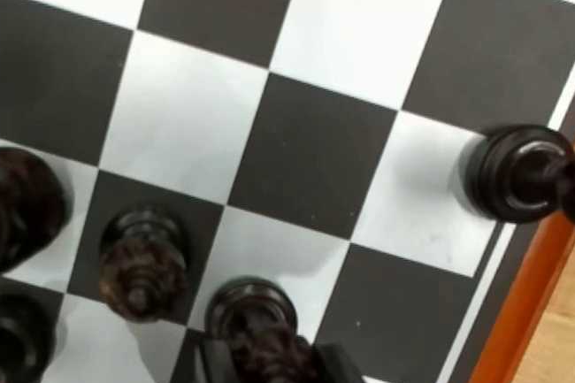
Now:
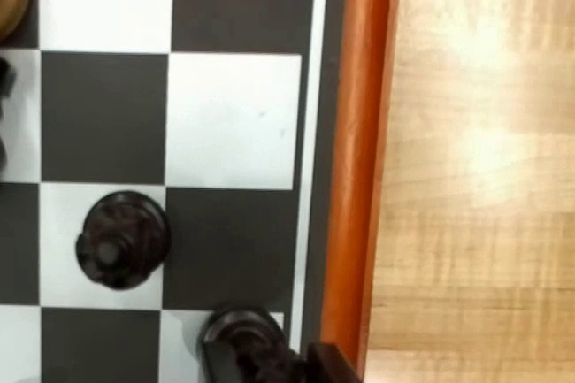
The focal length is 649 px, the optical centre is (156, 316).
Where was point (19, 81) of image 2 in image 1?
out of view
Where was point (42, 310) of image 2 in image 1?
[269, 75]
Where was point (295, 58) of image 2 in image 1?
out of view
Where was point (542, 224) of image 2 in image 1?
out of view
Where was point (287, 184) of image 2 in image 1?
out of view
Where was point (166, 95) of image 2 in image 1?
out of view
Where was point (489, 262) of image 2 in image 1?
out of view
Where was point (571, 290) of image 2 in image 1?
out of view
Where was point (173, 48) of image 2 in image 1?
out of view
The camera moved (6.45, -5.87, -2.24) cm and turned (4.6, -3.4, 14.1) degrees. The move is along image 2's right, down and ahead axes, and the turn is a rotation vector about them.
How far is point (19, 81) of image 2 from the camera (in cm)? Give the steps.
Match in image 1: out of view, so can't triangulate
Depth by eye ≈ 19.9 cm
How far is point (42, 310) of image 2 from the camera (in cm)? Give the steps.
Match in image 1: (269, 75)
Lens distortion: small
Without the rotation = (269, 75) rotated by (-4.6, 3.4, -14.1) degrees = (250, 106)
Parallax in x = 250 - 42 = 208 px
Pixels from centre = 250 - 156 = 94 px
Depth = (focal length · move right - pixels from centre · move ahead) / parallax = (649 · 6.45 - 94 · (-2.24)) / 208 = (4186.05 - (-210.56)) / 208 = 4396.61 / 208 = 21.1 cm
